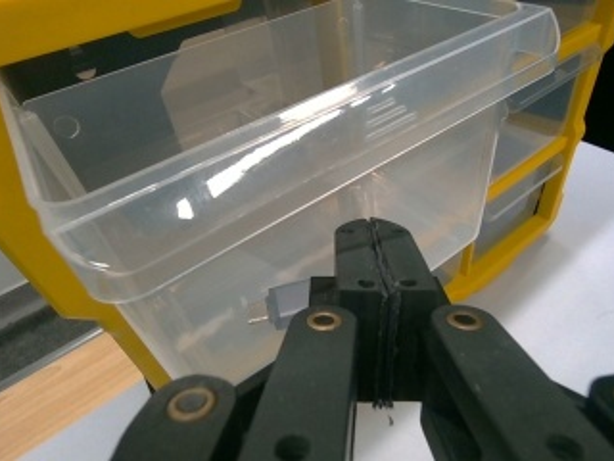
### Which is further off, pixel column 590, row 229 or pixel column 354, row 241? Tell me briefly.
Pixel column 590, row 229 is further away.

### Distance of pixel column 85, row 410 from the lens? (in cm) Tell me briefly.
38.0cm.

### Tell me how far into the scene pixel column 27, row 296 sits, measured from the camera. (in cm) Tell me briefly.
129.6cm, roughly.

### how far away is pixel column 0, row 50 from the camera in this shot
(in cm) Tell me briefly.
10.7cm or so.

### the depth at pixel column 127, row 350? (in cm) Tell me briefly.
Close to 18.0cm.

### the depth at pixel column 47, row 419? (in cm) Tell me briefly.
It's 38.1cm away.

